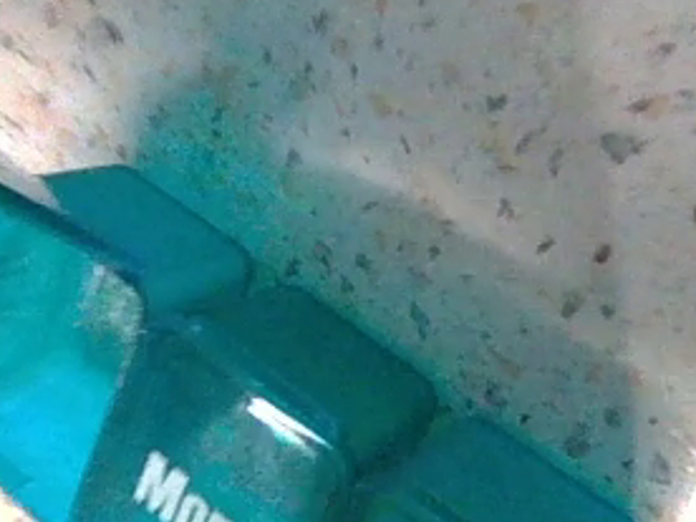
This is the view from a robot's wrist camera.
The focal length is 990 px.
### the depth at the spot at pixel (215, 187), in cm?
13.1 centimeters

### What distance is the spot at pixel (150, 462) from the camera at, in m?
0.113 meters

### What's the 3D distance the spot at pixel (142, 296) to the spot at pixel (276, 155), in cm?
2.4 centimeters

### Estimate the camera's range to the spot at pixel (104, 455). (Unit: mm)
116 millimeters

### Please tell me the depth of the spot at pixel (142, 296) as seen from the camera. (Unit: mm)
113 millimeters

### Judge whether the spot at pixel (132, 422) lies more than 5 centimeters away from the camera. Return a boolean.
true

